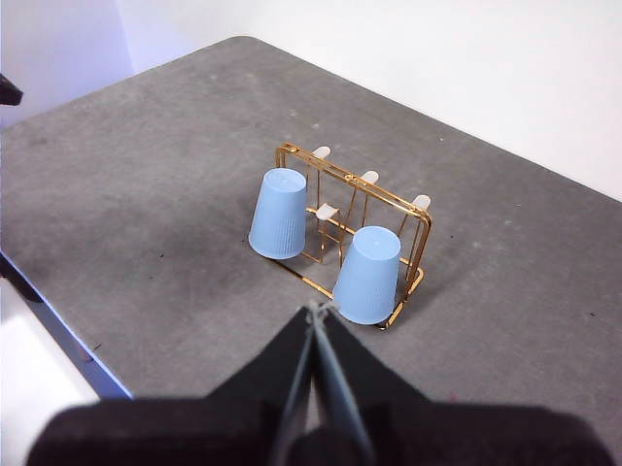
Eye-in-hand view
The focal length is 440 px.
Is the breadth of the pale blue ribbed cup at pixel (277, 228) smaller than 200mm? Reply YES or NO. YES
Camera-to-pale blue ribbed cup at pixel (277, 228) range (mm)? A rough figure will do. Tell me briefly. 551mm or so.
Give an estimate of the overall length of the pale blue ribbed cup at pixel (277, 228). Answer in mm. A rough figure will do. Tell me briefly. Maybe 120mm.
